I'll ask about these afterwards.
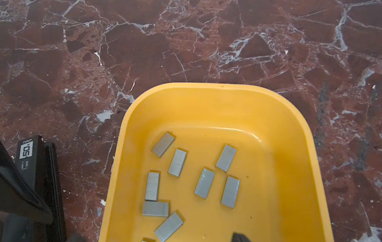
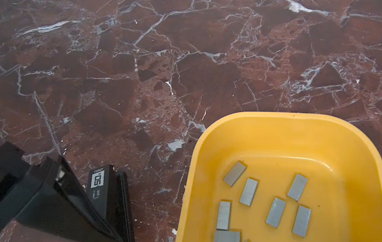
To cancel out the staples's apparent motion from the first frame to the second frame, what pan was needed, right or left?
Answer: right
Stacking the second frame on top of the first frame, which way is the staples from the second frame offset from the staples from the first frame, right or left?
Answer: right
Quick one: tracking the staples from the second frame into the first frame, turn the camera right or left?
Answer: left
